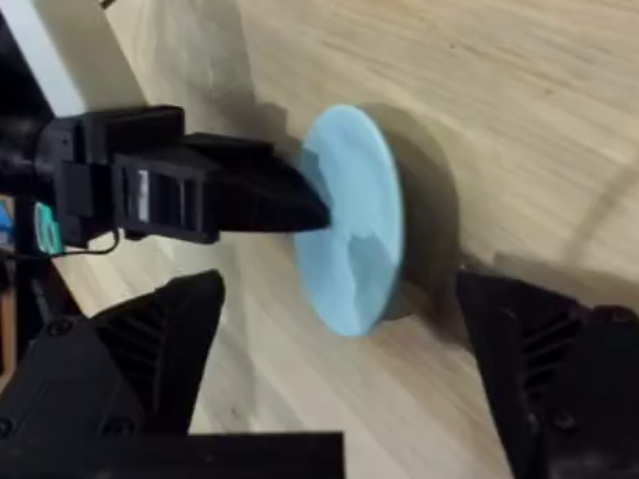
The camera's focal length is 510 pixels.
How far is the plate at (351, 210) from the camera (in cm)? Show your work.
True size ≈ 11.0 cm
Edges: (344, 334), (356, 108)
Apparent size = sqrt((356 - 344)^2 + (334 - 108)^2) = 226 px
Depth = focal length * true size / apparent size = 510 * 11.0 / 226 = 24.8 cm
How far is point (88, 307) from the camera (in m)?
0.645
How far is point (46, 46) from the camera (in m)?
0.249
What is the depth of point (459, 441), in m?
0.252
